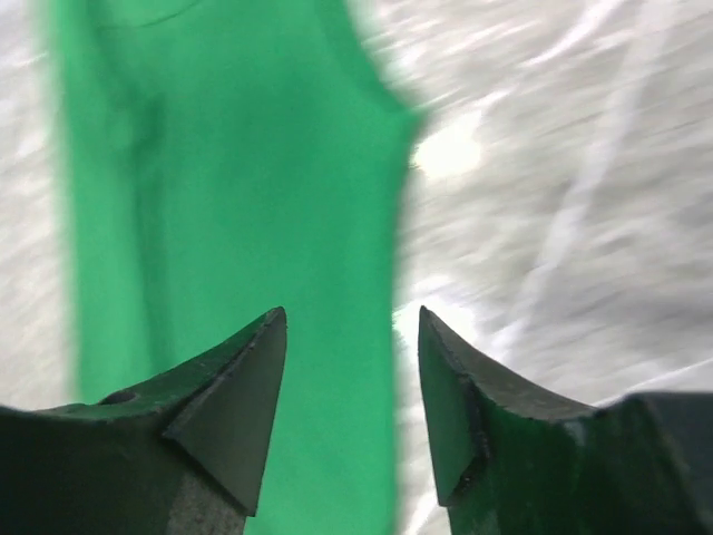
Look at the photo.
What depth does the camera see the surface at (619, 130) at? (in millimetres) 181
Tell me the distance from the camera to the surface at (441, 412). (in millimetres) 98
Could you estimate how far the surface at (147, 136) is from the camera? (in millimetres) 278
